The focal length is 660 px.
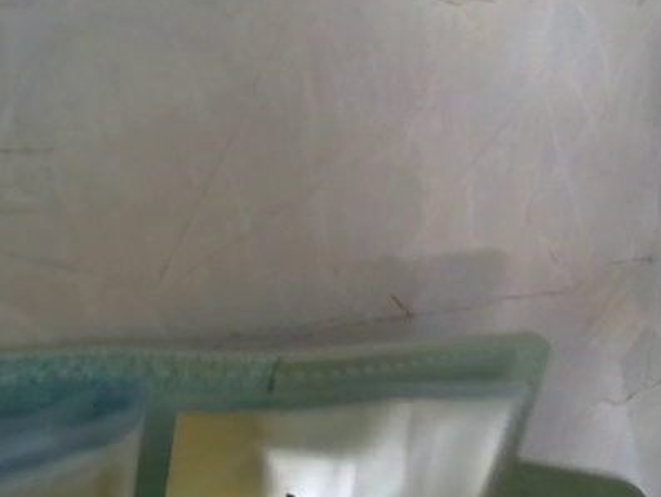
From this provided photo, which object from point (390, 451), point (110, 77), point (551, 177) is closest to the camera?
point (110, 77)

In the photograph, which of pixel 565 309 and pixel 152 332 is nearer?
pixel 152 332

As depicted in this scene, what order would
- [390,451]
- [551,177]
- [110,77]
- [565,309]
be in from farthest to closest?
[565,309] → [551,177] → [390,451] → [110,77]

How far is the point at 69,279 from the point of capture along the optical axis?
0.077m

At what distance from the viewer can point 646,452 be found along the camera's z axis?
240mm

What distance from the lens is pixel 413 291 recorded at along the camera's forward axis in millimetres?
118

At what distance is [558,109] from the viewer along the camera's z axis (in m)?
0.127

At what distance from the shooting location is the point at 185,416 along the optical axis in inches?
3.51

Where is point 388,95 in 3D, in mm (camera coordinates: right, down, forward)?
(9, -23, 99)

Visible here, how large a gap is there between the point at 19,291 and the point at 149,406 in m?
0.023

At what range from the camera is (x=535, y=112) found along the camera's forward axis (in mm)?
123

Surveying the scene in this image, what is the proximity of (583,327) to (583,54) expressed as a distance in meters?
0.073

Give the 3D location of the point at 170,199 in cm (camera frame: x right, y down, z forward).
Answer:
(-2.0, -0.6, 8.2)

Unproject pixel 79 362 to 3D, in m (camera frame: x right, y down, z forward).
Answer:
(-0.031, 0.014, 0.080)

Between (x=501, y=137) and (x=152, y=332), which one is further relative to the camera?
(x=501, y=137)

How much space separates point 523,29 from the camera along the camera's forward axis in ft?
0.372

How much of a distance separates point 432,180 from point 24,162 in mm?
65

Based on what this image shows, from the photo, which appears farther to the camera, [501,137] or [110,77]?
[501,137]

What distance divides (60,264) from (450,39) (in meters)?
0.066

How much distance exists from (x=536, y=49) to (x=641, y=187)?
63 millimetres

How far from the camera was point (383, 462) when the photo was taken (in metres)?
0.108

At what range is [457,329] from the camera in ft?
0.432

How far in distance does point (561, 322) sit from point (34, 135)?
0.129 meters
